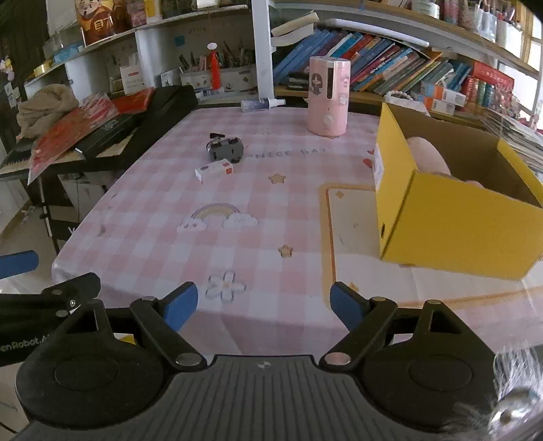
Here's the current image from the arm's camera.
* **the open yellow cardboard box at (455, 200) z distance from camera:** 18.0 cm
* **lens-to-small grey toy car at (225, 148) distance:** 40.5 cm
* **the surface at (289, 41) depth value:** 55.1 cm
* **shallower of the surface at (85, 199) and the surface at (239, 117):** the surface at (239, 117)
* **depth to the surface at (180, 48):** 79.6 cm
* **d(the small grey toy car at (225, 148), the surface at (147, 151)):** 21.0 cm
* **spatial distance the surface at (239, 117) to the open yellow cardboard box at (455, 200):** 53.7 cm
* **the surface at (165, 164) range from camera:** 44.4 cm
